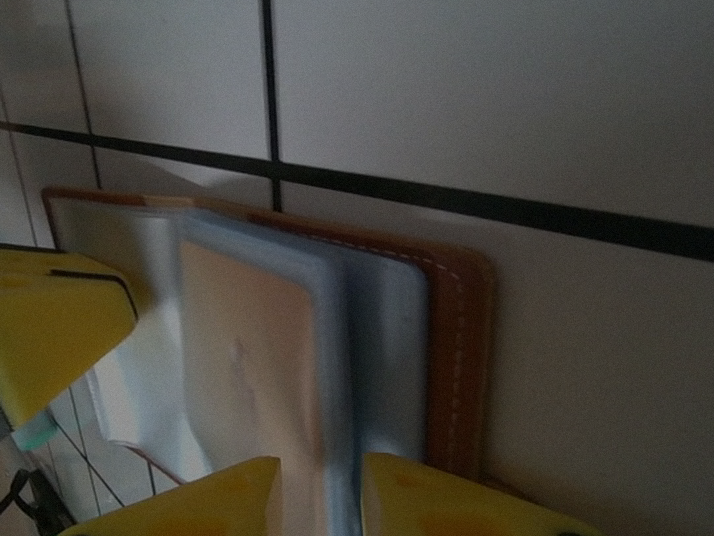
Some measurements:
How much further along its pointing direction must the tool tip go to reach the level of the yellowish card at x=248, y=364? 2.6 centimeters
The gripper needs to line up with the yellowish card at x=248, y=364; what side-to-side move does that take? Left by 1.6 centimeters
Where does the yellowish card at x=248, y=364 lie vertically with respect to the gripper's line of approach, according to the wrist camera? Up by 0.7 centimeters
